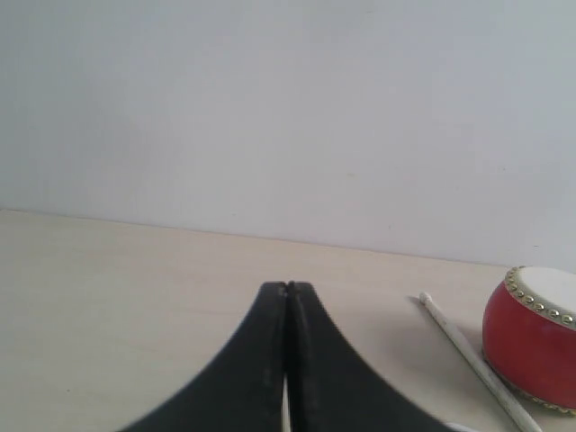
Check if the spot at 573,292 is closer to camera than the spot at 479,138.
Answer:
Yes.
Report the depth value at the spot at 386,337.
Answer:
20 in.
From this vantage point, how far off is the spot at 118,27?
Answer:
24 in.
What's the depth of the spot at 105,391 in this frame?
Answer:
15 in.
